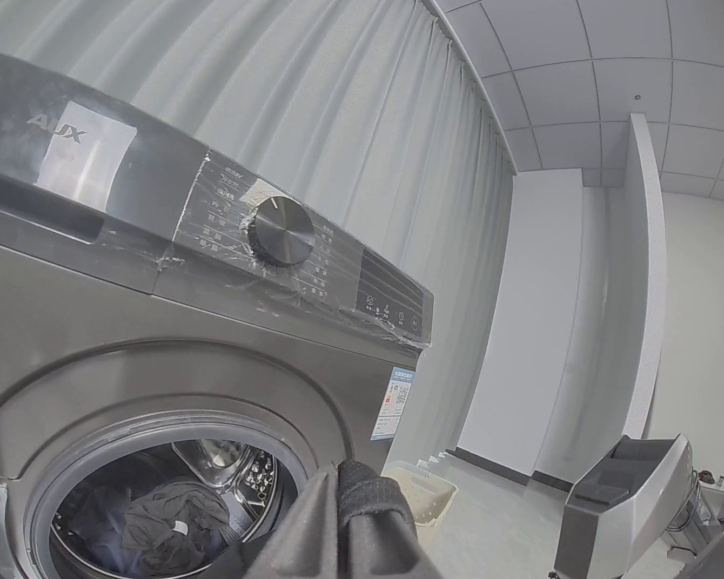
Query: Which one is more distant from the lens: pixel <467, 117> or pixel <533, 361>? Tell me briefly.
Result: That's pixel <533, 361>.
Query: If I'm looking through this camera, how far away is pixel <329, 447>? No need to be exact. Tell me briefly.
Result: It's 0.3 meters away.
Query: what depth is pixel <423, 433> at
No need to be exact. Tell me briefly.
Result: It's roughly 1.7 meters from the lens.
